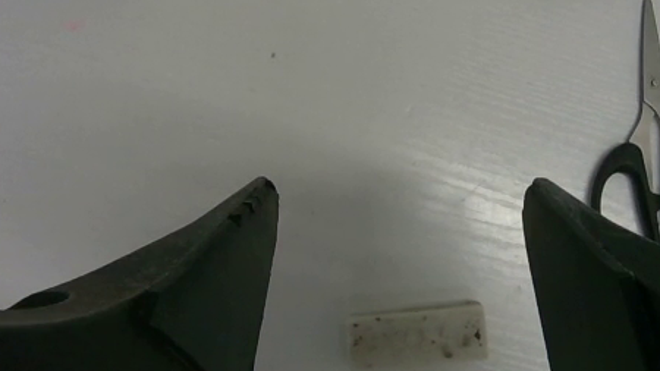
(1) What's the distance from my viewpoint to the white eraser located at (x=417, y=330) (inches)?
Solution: It's 8.6 in away.
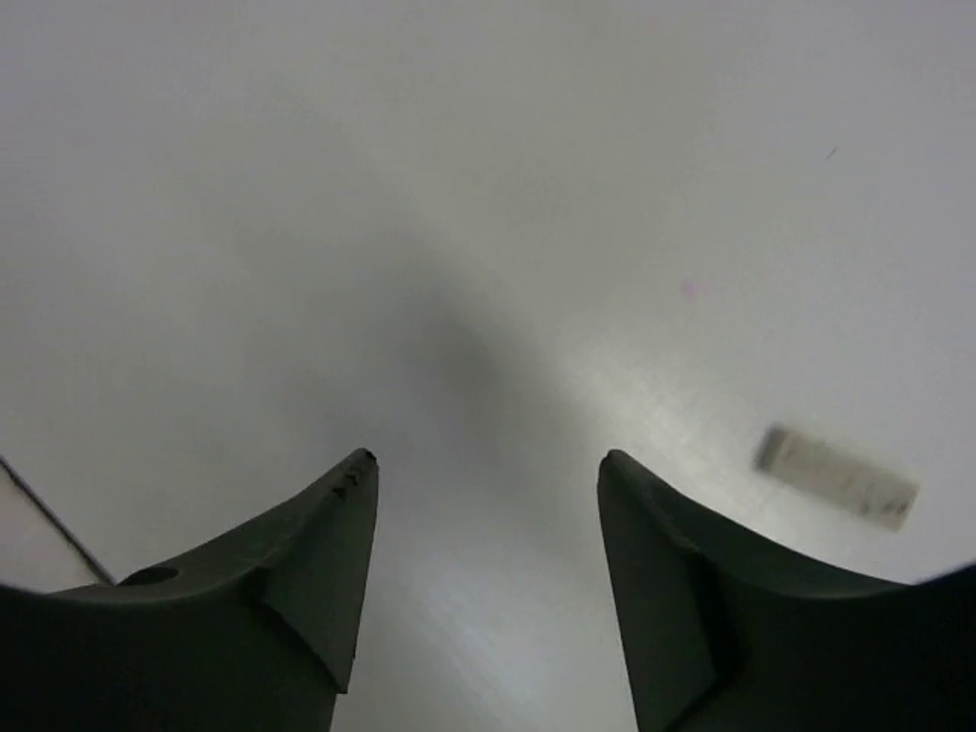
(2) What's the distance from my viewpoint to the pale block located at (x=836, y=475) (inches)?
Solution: It's 8.9 in away.
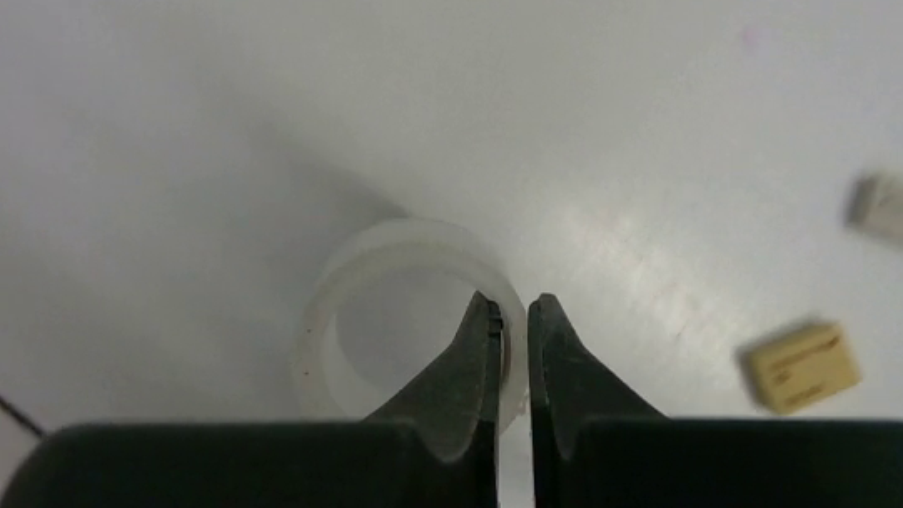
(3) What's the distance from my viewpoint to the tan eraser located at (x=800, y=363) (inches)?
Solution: It's 8.7 in away.
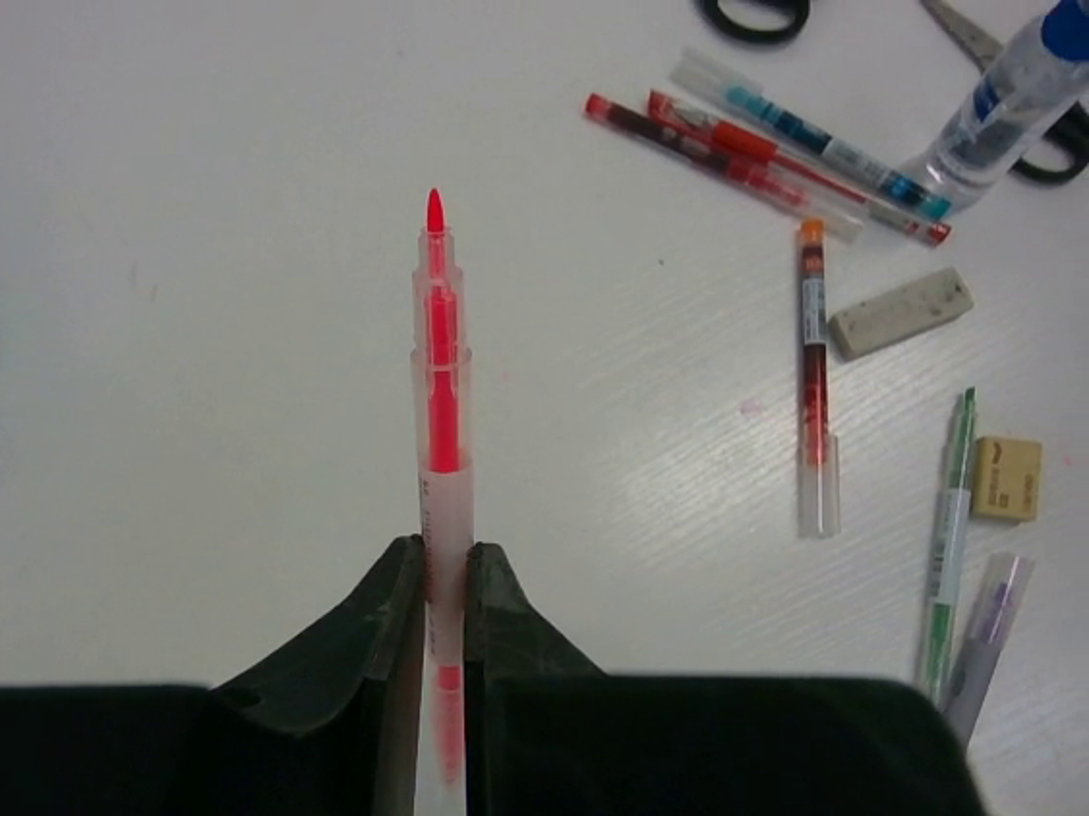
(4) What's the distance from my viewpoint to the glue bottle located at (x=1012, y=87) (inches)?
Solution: It's 10.5 in away.
